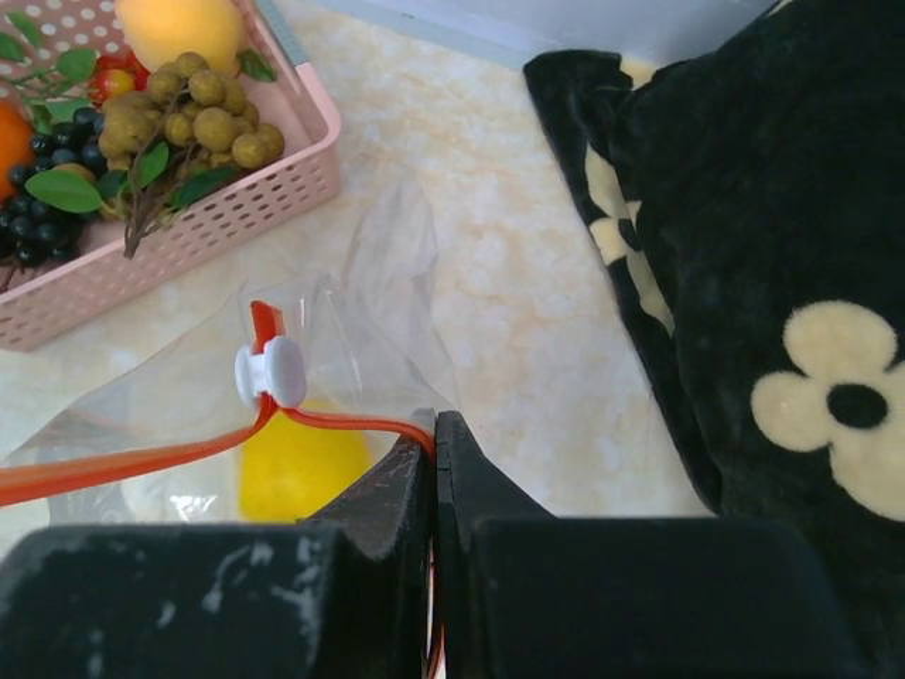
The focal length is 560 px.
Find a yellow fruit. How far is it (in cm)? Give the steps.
Position in the image: (164, 28)
Opposite edges: (125, 38), (245, 38)
Apparent size = 245 − 125 = 120 px
Real size ≈ 8.3 cm
Depth = focal length × real size ÷ apparent size = 560 × 8.3 ÷ 120 = 38.7 cm
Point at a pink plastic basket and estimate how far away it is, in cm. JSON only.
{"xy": [45, 303], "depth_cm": 35.5}
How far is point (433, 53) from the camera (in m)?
0.481
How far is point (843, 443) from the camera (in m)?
0.263
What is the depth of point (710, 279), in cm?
33.2
